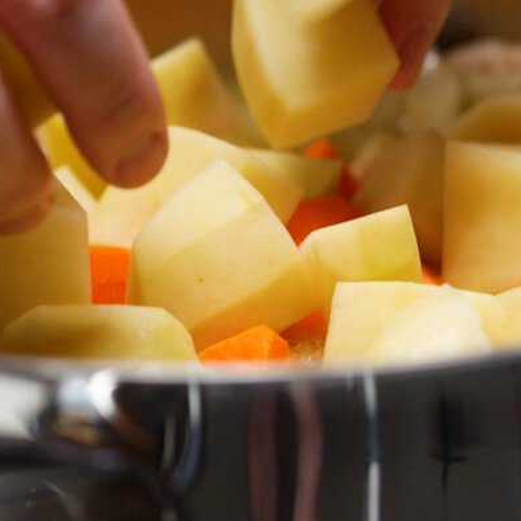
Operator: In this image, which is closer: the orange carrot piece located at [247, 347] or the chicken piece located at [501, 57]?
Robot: The orange carrot piece
